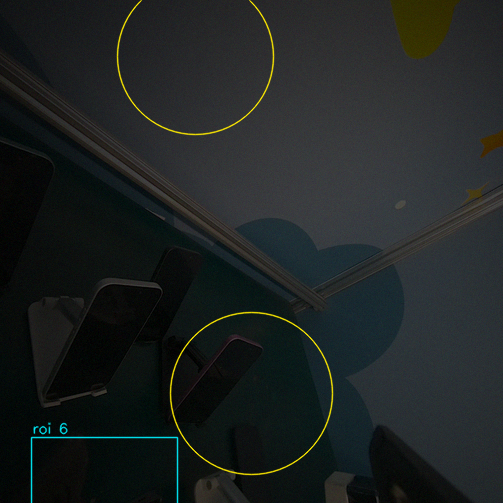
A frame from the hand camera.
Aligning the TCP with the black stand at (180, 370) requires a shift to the left.
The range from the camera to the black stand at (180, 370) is 438 mm.
